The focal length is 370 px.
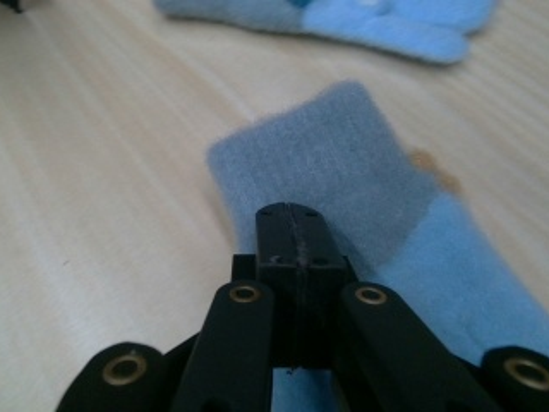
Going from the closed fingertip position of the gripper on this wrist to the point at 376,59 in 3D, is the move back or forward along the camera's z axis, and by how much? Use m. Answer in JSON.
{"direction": "forward", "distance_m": 0.032}

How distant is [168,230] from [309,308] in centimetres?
6.4

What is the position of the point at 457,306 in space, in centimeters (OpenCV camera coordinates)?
(4.1, 2.3, 8.7)

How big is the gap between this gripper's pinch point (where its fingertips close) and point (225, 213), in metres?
0.016

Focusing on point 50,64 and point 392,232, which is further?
point 50,64

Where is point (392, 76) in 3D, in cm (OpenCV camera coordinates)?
(4.3, -4.8, 14.2)

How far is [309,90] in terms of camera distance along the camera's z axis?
141mm

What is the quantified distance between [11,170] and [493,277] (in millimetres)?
161

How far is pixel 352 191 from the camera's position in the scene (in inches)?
3.91

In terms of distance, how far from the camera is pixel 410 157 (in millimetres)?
116

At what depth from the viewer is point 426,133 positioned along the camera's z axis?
0.132m

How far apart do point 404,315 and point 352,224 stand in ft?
0.110

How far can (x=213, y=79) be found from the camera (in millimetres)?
146

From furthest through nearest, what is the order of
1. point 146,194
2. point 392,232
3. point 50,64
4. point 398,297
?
point 50,64
point 146,194
point 392,232
point 398,297

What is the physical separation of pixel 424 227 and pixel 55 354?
0.113 meters

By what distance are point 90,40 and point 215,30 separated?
0.057 metres

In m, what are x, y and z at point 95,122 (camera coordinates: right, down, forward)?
(-0.071, -0.033, 0.142)

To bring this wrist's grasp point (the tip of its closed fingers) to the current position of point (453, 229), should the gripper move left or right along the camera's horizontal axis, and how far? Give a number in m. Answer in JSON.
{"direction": "right", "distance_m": 0.043}

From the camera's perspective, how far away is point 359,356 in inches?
2.42

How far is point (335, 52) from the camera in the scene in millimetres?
147

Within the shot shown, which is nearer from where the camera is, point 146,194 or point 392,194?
point 392,194

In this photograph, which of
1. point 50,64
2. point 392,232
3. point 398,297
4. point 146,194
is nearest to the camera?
point 398,297

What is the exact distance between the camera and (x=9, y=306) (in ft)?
0.380

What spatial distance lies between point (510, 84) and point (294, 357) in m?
0.124

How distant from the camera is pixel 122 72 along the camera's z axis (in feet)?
0.494

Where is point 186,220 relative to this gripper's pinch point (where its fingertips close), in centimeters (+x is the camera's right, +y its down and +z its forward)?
(-3.1, -0.2, 1.1)

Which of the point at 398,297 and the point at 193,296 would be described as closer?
the point at 398,297
